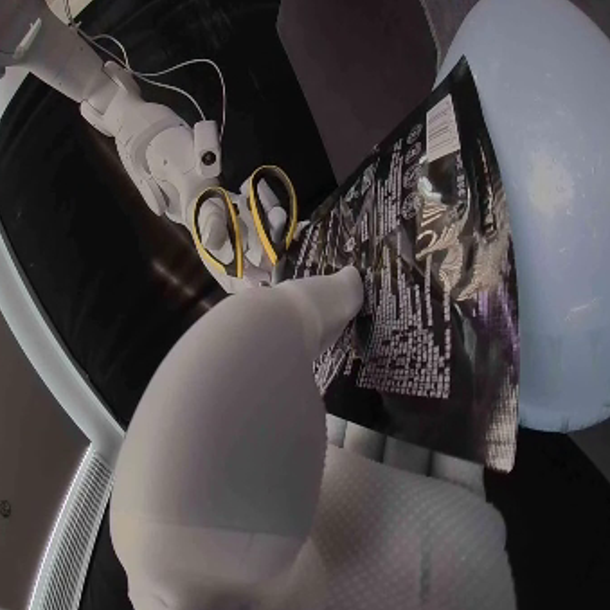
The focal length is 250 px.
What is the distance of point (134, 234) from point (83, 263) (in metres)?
0.350

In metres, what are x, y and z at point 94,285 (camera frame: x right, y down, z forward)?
(-1.103, -0.105, 0.997)

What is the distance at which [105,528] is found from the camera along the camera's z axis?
79.6 centimetres

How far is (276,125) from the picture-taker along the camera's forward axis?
1.063 m

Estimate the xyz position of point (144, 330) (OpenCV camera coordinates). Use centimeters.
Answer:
(-84.3, 9.5, 111.7)

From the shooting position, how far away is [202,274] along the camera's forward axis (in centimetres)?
111.1

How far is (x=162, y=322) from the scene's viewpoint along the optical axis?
1.126 metres

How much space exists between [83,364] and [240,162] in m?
1.337

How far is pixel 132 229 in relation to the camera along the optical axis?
0.974 m

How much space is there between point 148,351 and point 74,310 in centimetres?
50.7

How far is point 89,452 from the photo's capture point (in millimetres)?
949

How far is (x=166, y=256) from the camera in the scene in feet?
3.428

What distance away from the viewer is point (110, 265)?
992mm

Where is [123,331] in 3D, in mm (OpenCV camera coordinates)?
(-982, 102, 1097)

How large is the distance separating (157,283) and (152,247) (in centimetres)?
14.6

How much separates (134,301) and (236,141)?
819 millimetres

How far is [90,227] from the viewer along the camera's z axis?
3.020 ft

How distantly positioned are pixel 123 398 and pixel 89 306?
507mm
